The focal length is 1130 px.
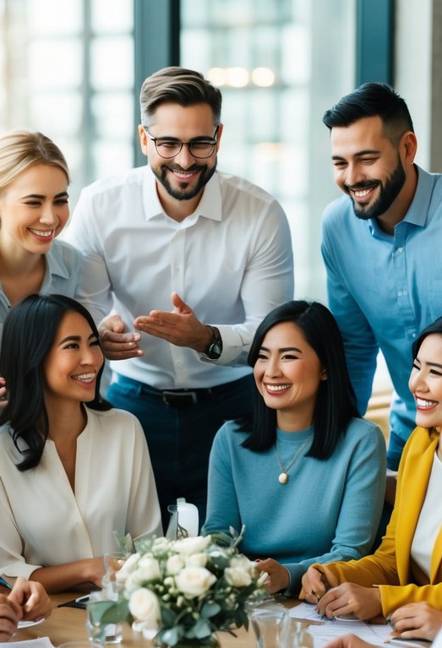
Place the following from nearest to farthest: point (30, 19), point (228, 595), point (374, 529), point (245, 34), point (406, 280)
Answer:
point (228, 595)
point (374, 529)
point (406, 280)
point (30, 19)
point (245, 34)

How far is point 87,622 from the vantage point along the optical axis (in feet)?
7.53

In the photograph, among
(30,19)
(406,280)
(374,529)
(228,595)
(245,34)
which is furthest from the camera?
(245,34)

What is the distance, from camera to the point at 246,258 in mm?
3562

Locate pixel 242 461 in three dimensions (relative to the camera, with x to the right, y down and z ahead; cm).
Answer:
(6, 36, 297)

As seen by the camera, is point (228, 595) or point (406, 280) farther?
point (406, 280)

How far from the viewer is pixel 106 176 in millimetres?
3666

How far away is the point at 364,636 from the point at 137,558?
1.80ft

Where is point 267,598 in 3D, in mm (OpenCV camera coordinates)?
(100, 590, 2415)

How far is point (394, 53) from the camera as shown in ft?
19.1

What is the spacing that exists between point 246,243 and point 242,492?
0.92 metres

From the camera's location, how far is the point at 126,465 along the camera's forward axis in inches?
116

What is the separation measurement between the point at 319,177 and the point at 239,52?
2.75 feet

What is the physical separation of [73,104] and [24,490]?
6.80 feet

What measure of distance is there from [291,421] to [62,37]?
2.07 meters

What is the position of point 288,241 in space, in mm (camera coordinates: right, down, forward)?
(216, -265, 3663)

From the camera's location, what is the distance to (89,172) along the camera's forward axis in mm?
4533

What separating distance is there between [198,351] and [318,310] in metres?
0.47

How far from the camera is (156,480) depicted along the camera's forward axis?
11.6ft

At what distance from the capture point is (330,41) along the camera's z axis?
5.91 meters

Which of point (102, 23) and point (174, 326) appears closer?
point (174, 326)

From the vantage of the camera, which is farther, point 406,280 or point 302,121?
point 302,121

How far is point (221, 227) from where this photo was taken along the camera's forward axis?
357 centimetres
